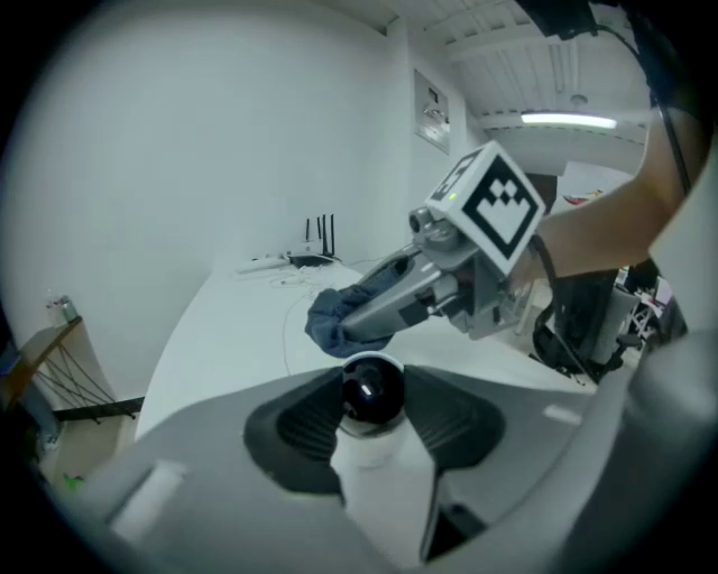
Has the cloth at (333, 318) got more than 6 centimetres of space between it and the camera? Answer: yes
Figure out the depth difference between the spot at pixel (263, 158) and the closer spot at pixel (249, 368)
I need it in cm. A rough figure will do. Just the number. Answer: 43
Which is more close to camera, the spot at pixel (422, 219) or the spot at pixel (511, 233)? Answer: spot at pixel (511, 233)
I want to know how far the spot at pixel (441, 260) is from the camera. I need it in cm. A rough figure will do. Just the number. Answer: 12
distance the spot at pixel (441, 260) and the cloth at (333, 318)
I need it in cm. A rough figure will do. Just the number. Answer: 10
